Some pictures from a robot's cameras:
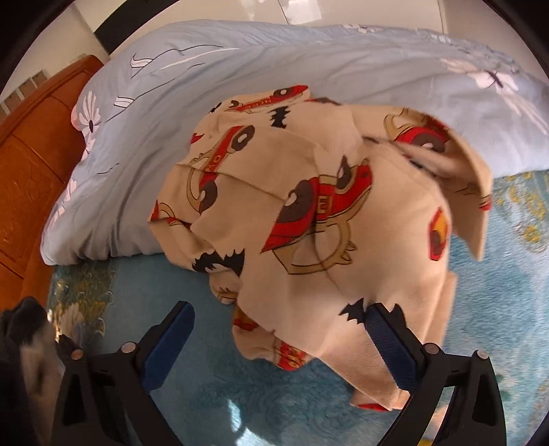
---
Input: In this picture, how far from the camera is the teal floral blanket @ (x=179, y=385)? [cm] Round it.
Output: 11 cm
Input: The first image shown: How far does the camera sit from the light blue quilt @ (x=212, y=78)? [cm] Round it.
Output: 20 cm
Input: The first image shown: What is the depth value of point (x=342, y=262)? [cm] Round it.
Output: 9 cm
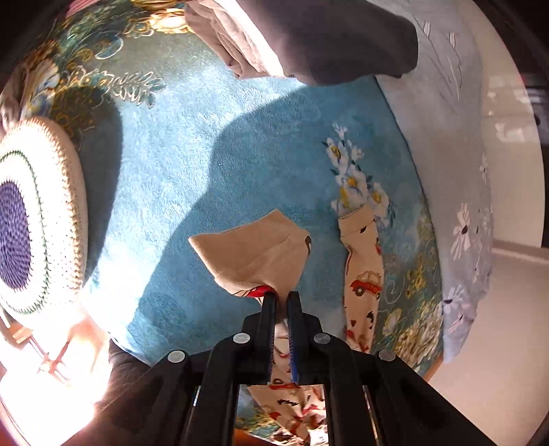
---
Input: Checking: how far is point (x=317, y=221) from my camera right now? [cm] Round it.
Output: 35 cm
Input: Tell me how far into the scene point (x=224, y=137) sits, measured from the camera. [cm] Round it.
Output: 28 cm
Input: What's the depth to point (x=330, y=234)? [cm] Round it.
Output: 37 cm
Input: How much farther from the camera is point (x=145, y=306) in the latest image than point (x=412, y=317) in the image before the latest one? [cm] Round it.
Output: 17 cm
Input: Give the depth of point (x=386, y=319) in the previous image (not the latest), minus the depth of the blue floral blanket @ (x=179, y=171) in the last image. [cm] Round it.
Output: -18 cm
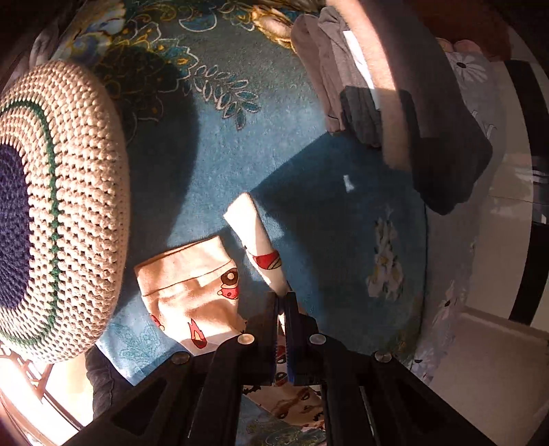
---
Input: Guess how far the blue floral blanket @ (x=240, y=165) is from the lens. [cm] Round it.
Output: 25 cm
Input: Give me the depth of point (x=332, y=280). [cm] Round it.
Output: 35 cm
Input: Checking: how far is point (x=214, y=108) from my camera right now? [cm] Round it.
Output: 22 cm
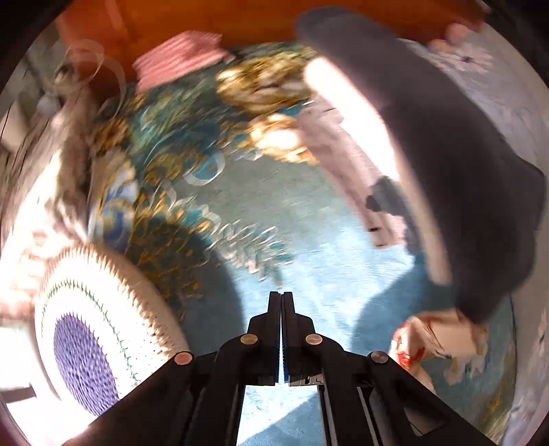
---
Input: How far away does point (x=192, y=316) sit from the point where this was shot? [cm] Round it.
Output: 23 cm
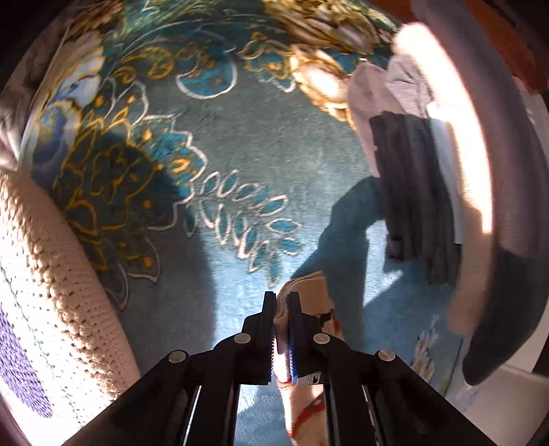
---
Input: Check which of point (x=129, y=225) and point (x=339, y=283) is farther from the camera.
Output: point (x=339, y=283)
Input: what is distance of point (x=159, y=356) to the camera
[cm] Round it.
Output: 13 cm
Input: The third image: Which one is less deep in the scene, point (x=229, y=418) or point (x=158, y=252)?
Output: point (x=229, y=418)
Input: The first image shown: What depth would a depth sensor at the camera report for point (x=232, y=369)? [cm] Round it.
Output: 11 cm
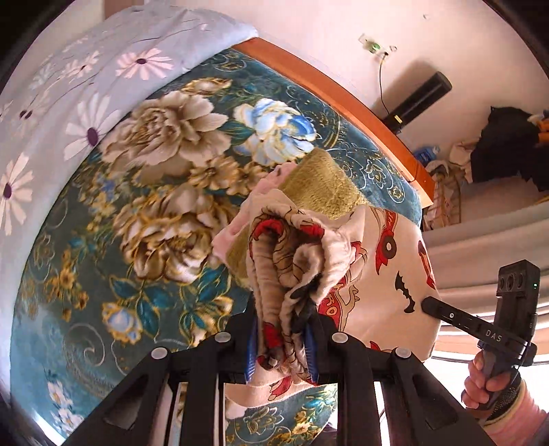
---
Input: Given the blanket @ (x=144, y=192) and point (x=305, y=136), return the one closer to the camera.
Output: the blanket @ (x=144, y=192)
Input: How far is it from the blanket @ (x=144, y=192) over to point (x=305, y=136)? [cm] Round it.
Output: 36 cm
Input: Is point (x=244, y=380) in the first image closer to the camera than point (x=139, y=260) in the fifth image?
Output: yes
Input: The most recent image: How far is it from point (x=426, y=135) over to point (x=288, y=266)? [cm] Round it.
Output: 176 cm
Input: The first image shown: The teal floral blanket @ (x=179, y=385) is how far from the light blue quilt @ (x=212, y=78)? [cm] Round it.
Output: 31 cm
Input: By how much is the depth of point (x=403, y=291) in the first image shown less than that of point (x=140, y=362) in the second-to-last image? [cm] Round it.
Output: 4 cm
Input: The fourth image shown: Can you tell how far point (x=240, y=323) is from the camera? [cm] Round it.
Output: 23 cm
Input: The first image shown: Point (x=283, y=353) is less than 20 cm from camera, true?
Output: yes
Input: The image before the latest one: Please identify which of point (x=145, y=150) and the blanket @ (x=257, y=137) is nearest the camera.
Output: point (x=145, y=150)
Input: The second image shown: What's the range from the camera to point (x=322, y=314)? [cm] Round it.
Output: 38 cm
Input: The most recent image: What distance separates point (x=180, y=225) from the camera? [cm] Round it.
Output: 32 cm
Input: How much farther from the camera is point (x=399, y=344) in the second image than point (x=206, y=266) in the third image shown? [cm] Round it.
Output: 30 cm
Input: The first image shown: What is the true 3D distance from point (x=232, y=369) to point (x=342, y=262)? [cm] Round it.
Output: 9 cm
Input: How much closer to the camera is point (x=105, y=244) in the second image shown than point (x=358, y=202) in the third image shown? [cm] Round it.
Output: 13 cm
